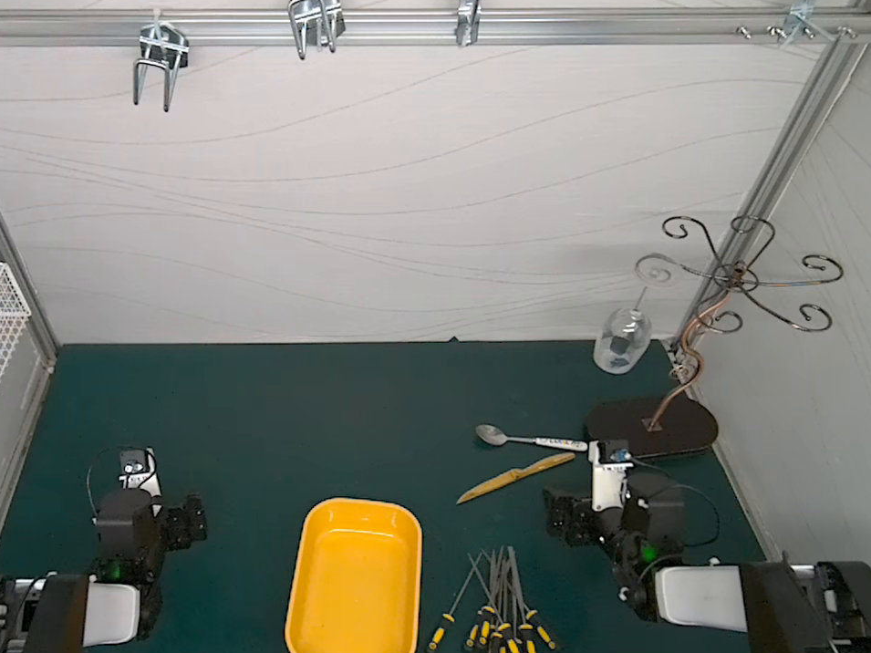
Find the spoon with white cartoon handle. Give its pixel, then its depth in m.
(483, 432), 1.095 m
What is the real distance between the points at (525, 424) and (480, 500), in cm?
17.8
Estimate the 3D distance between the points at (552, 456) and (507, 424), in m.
0.093
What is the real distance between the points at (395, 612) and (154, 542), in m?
0.345
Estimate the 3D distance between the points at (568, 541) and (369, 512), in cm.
26.9
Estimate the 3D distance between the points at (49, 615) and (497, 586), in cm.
61.6
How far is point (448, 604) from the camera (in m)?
0.917
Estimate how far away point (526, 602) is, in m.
0.912
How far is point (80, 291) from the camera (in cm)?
117.9
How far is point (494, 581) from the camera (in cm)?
93.0
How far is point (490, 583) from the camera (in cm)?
93.4
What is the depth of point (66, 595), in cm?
50.4
